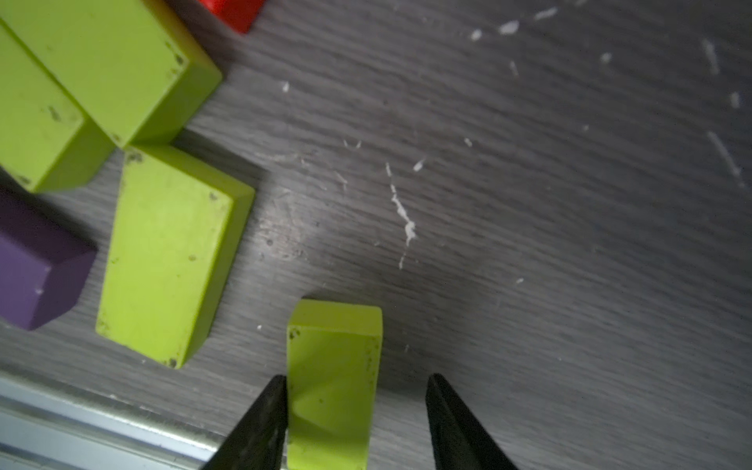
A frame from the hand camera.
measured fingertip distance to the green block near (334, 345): 28 mm
